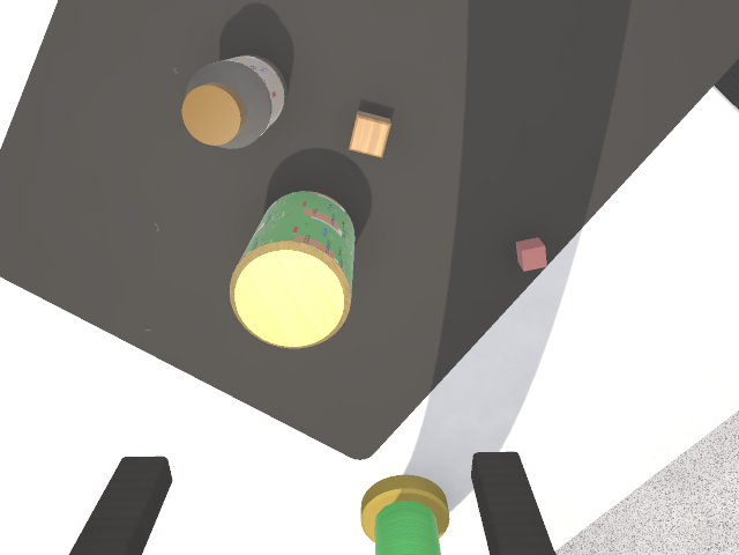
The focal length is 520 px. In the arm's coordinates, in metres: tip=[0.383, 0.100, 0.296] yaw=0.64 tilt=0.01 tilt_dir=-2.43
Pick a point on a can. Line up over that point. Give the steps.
Can: pixel (296, 272)
Going straight down, the gripper lands at: (354, 159)
Gap right in the image: about -0.032 m
Gap up in the image: about -0.041 m
Image right, in the arm's axes = (cos(yaw), sin(yaw)) = (cos(0.64), sin(0.64)) = (0.802, 0.597)
Image up, in the arm's axes = (-sin(yaw), cos(yaw)) = (-0.597, 0.802)
Move = gap right * image right + gap up * image up = -0.032 * (0.802, 0.597) + (-0.041) * (-0.597, 0.802) = (-0.001, -0.052) m
Goal = tip + move = (0.383, 0.100) + (-0.001, -0.052) = (0.382, 0.048) m
Length of the move = sqrt((-0.001)^2 + (-0.052)^2) = 0.052 m
Lined up before the move (within 0.02 m)? 0.052 >= 0.02, so no
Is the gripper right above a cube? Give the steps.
Cube: pixel (370, 134)
Going straight down, the gripper lands at: (354, 159)
Gap right in the image: about 0.013 m
Gap up in the image: about 0.022 m
Image right, in the arm's axes = (cos(yaw), sin(yaw)) = (cos(0.64), sin(0.64)) = (0.802, 0.597)
Image up, in the arm's axes = (-sin(yaw), cos(yaw)) = (-0.597, 0.802)
Move = gap right * image right + gap up * image up = 0.013 * (0.802, 0.597) + 0.022 * (-0.597, 0.802) = (-0.003, 0.025) m
Goal = tip + move = (0.383, 0.100) + (-0.003, 0.025) = (0.380, 0.125) m
Length of the move = sqrt((-0.003)^2 + 0.025^2) = 0.025 m
Lined up (within 0.02 m)? 0.025 >= 0.02, so no
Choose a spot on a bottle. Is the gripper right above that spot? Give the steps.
Bottle: pixel (233, 101)
Going straight down, the gripper lands at: (354, 159)
Gap right in the image: about -0.057 m
Gap up in the image: about 0.055 m
Image right, in the arm's axes = (cos(yaw), sin(yaw)) = (cos(0.64), sin(0.64)) = (0.802, 0.597)
Image up, in the arm's axes = (-sin(yaw), cos(yaw)) = (-0.597, 0.802)
Move = gap right * image right + gap up * image up = -0.057 * (0.802, 0.597) + 0.055 * (-0.597, 0.802) = (-0.079, 0.010) m
Goal = tip + move = (0.383, 0.100) + (-0.079, 0.010) = (0.304, 0.110) m
Length of the move = sqrt((-0.079)^2 + 0.010^2) = 0.080 m
Lined up (within 0.02 m)? 0.080 >= 0.02, so no
